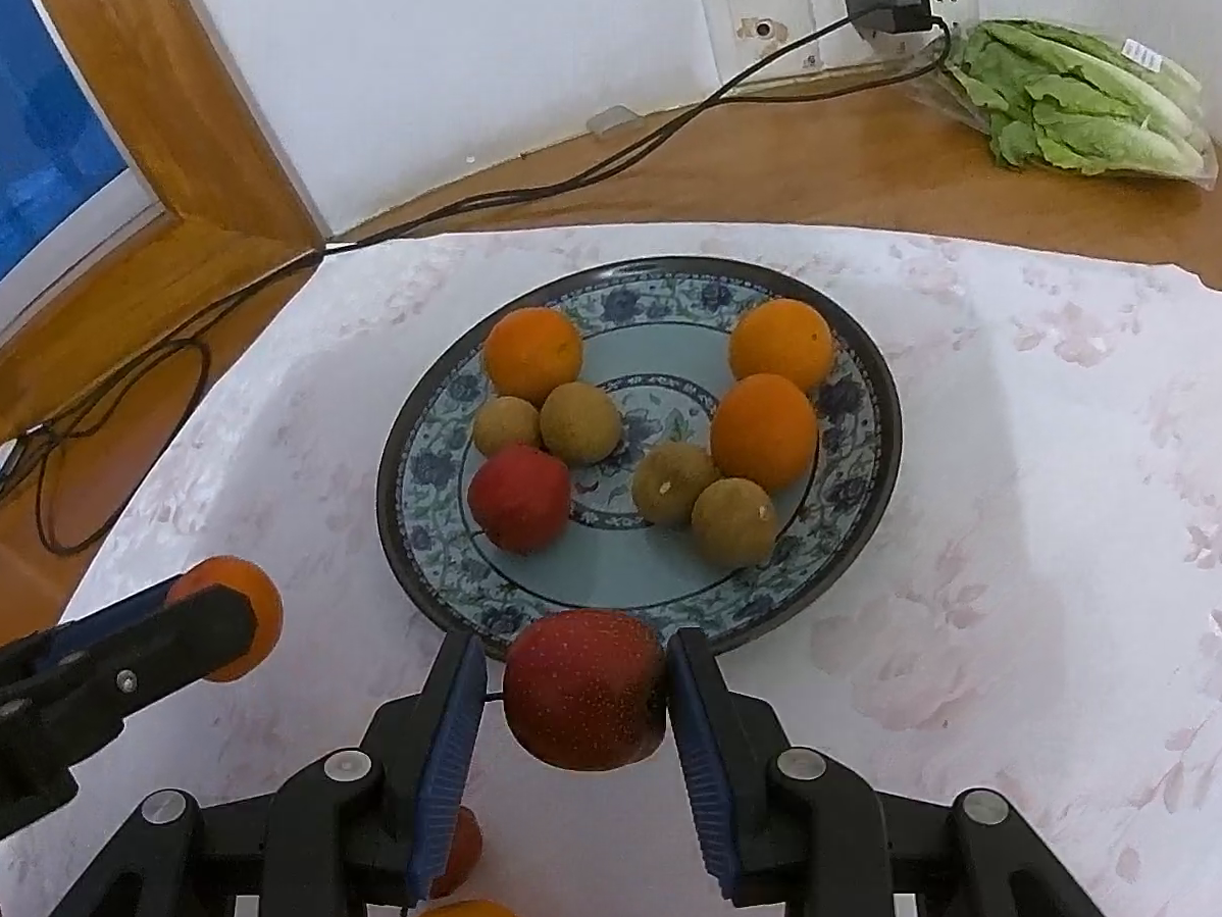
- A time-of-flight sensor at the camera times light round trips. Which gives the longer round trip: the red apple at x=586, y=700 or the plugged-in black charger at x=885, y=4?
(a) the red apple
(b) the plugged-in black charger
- b
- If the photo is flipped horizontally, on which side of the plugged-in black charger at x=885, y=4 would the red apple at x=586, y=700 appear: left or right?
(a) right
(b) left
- a
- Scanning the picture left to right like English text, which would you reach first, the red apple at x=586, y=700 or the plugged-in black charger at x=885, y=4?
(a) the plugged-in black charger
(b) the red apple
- b
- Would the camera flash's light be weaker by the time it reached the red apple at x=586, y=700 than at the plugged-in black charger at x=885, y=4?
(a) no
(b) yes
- a
